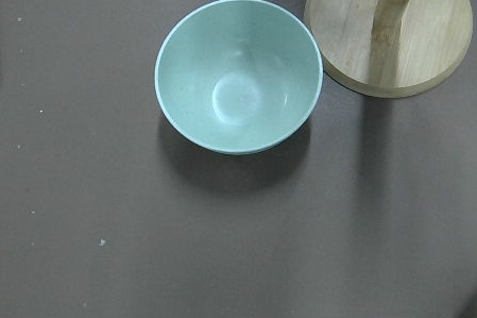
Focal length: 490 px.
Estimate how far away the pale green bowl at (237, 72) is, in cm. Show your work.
True size ≈ 13.1 cm
Edges: (180, 133), (295, 18)
Size in pixels = √((295 − 180)² + (133 − 18)²) = 163 px
Depth = focal length × true size / size in pixels = 490 × 13.1 / 163 = 39.4 cm
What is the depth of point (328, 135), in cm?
42.9
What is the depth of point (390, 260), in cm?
39.8
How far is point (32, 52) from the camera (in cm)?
46.9
